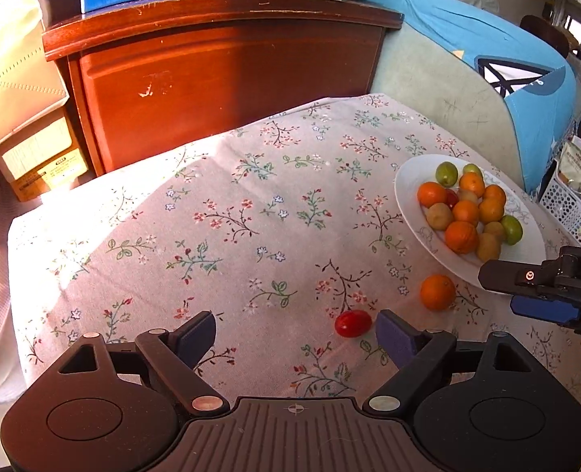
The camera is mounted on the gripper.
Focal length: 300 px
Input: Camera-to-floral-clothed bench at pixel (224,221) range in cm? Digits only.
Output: 25.7
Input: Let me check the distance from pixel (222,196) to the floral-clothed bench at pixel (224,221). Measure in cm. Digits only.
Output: 3.4
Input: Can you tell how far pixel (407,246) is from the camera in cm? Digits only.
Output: 26.4
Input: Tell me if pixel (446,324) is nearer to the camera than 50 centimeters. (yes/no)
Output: Yes
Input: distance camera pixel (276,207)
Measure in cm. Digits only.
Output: 27.6
